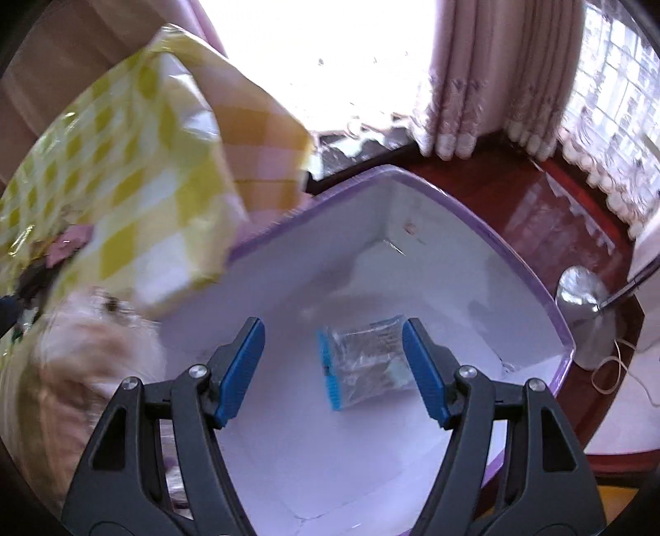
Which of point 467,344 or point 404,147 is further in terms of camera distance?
point 404,147

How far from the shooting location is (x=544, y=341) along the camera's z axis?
6.33 inches

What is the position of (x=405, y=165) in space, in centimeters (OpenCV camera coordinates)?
(33.2, -42.9, 107.1)

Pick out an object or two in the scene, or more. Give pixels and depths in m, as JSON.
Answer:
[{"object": "red wood floor", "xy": [528, 198], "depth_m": 0.978}]

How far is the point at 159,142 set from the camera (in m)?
0.21

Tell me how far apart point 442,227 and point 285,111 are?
0.940 feet

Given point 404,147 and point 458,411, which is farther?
point 404,147

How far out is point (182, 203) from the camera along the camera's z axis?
186 mm

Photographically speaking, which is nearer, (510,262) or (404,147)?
(510,262)

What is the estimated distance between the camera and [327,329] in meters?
0.27

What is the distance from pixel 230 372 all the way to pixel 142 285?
0.14m

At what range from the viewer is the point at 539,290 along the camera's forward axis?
0.530ft

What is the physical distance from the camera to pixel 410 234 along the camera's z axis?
11.04 inches

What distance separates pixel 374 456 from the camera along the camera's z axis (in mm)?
200

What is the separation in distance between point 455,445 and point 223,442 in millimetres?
268

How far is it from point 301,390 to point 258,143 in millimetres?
341

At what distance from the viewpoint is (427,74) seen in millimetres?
666

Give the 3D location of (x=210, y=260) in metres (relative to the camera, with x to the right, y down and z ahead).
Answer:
(-0.092, 0.001, 0.177)
